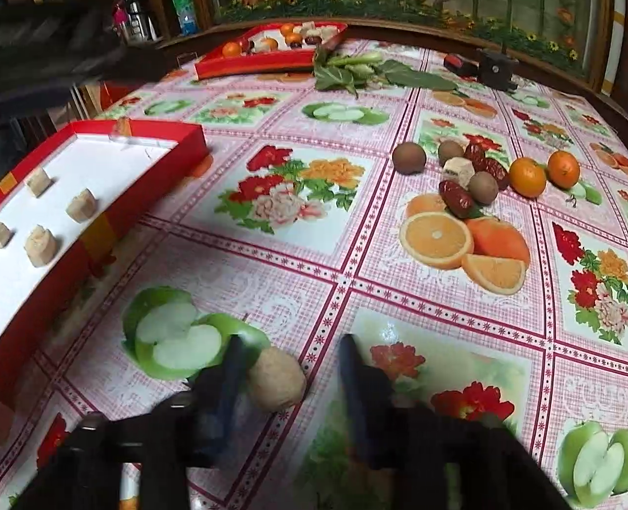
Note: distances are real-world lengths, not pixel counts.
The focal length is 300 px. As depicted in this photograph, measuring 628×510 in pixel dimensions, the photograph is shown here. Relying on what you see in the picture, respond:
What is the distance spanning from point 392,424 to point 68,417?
0.15m

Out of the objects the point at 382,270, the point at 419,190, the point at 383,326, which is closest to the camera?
the point at 383,326

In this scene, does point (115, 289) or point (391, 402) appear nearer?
point (391, 402)

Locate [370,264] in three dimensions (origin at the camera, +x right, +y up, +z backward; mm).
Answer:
(30, -5, -160)

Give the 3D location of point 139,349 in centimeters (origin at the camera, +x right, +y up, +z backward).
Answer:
(-8.8, -4.8, -13.0)

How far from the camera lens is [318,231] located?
0.579ft

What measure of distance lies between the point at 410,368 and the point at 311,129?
0.705 ft

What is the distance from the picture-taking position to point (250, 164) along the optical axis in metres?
0.23

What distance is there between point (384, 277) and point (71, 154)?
1.262ft

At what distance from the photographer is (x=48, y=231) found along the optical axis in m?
0.16

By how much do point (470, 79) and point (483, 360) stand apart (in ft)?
1.52

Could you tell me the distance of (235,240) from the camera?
17.5 centimetres

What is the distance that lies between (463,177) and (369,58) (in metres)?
0.26

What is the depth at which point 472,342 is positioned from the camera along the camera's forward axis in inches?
5.08

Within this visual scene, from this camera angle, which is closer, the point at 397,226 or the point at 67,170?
the point at 397,226

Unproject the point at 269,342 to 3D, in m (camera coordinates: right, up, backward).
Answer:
(-0.020, -0.040, -0.134)

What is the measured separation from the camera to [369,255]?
16.4cm

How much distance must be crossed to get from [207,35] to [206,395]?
1565mm

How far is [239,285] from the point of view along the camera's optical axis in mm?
154

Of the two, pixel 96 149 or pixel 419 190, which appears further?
pixel 96 149

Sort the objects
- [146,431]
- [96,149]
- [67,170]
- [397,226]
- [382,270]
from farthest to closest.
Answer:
[96,149], [67,170], [397,226], [382,270], [146,431]

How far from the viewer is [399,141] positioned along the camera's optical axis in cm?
24.0

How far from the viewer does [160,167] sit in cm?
19.5
